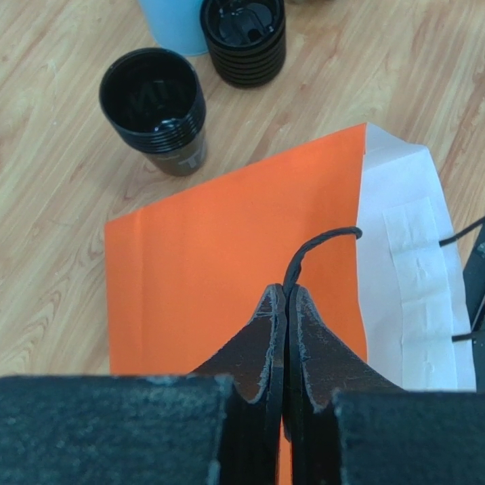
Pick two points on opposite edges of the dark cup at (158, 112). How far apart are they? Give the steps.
Actual span ≈ 9.0 cm
Endpoints: (103, 112), (205, 112)
Apparent span = 205 - 103 = 102 px
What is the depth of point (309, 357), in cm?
8.6
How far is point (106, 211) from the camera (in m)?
0.496
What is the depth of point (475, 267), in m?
0.501
